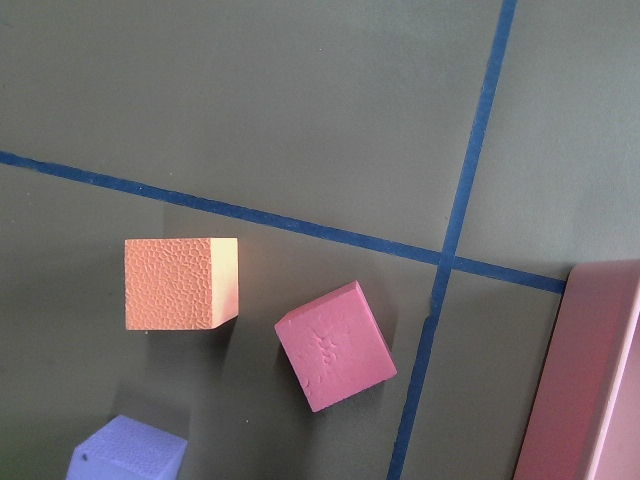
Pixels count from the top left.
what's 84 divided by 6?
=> 84 divided by 6 is 14.
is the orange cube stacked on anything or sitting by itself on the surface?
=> by itself on the surface
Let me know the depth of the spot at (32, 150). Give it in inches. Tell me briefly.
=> Close to 14.8 inches.
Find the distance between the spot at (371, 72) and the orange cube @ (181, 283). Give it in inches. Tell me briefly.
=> Approximately 8.2 inches.
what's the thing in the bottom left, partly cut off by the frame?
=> a bluish-purple block
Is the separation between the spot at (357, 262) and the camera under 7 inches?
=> Nope
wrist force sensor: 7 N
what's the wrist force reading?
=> 7 N
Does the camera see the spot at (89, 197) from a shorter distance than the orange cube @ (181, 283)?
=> Nope
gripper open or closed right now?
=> Can't tell, there's no clear view of the gripper's jaws in this shot.
